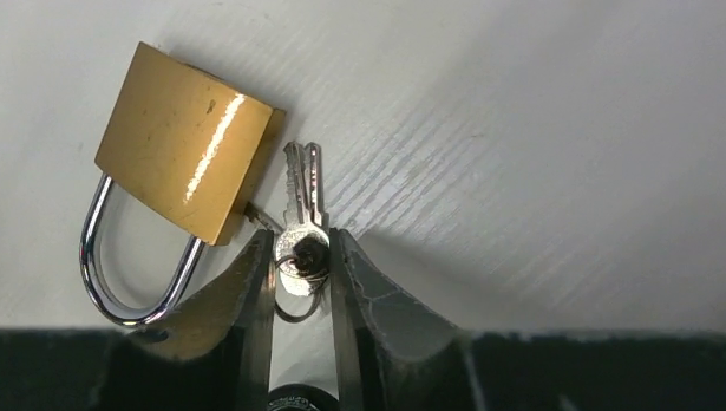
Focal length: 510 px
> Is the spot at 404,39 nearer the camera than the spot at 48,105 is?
Yep.
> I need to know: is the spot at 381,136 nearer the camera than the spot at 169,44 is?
Yep.
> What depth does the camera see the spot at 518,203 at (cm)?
Approximately 14.2cm.
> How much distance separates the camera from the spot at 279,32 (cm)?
Approximately 17.1cm.
